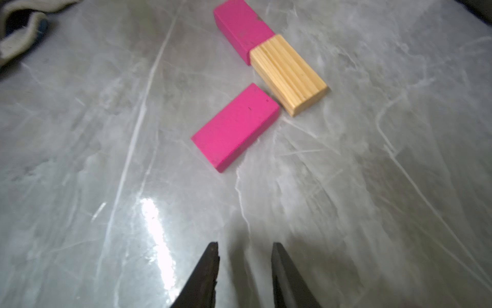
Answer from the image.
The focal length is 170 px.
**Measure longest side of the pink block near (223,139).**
Around 5.9 cm, longest side.

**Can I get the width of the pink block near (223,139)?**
My estimate is 3.1 cm.

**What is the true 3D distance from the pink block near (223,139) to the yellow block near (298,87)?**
About 6.4 cm.

